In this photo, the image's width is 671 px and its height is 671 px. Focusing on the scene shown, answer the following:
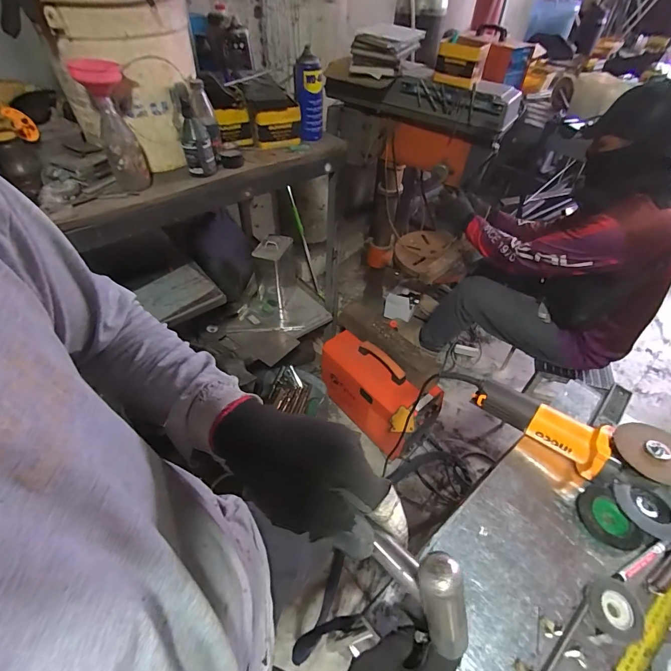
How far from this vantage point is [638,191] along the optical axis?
1.017 m

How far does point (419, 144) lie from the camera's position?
132.6cm

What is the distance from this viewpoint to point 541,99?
2.001 m

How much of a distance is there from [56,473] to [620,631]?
61.6cm

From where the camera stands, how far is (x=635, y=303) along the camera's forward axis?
107.4 cm

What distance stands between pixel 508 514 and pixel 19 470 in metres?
0.565

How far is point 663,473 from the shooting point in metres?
0.482

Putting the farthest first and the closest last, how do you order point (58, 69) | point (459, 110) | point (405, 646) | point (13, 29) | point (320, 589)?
point (320, 589) > point (459, 110) > point (58, 69) > point (13, 29) > point (405, 646)

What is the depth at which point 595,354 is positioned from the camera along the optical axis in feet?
3.970

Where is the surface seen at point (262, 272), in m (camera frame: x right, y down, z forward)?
(-0.288, -0.249, 1.462)

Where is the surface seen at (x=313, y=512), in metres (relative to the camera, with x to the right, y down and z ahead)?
(-0.017, 0.131, 0.274)

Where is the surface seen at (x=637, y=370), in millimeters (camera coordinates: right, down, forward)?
(1556, 182, 1908)

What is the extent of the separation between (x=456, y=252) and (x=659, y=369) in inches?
53.60

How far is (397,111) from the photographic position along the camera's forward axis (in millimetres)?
1189

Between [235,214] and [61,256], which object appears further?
[235,214]

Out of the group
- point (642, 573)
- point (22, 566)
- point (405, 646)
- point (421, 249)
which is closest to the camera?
point (22, 566)

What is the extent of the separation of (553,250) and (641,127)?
33.3 centimetres

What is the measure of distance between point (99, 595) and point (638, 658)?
58.0 cm

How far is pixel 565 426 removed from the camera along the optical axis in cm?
57.0

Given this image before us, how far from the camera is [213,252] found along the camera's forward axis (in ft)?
4.678

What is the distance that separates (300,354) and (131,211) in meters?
1.067

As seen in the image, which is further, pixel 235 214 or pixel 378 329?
pixel 235 214
